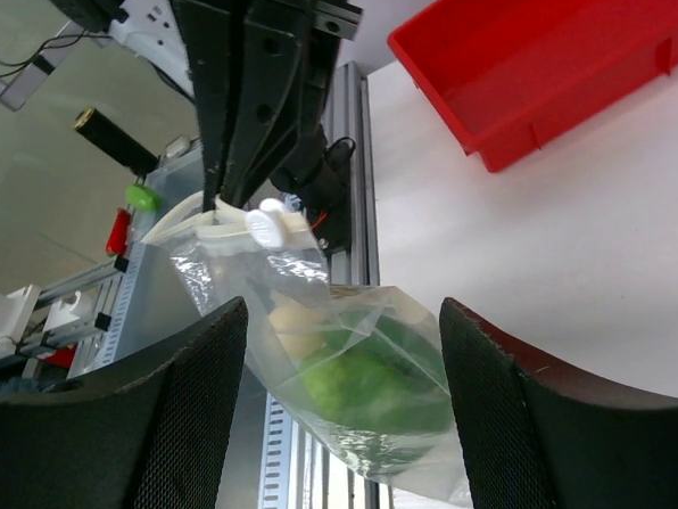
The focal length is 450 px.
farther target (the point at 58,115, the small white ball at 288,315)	The point at 58,115.
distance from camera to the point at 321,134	22.3 inches.
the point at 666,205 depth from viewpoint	16.3 inches.
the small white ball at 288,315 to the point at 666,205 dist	15.6 inches.
